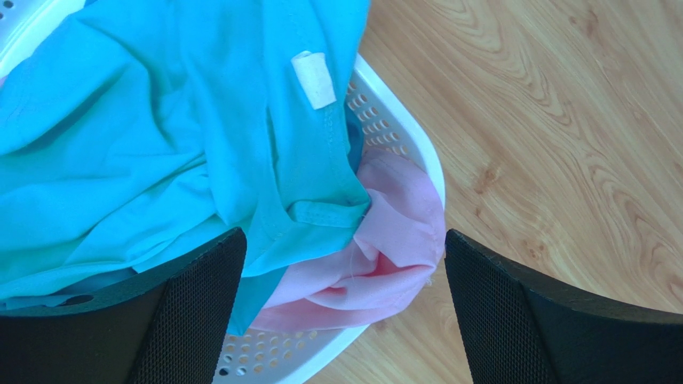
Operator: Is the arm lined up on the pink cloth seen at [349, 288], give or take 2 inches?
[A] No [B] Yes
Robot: A
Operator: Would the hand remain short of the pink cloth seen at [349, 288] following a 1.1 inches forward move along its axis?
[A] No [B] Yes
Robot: A
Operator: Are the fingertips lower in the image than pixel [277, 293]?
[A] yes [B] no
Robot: B
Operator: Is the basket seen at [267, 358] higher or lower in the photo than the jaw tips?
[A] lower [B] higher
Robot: A
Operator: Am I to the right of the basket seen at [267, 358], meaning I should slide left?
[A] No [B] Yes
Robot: B
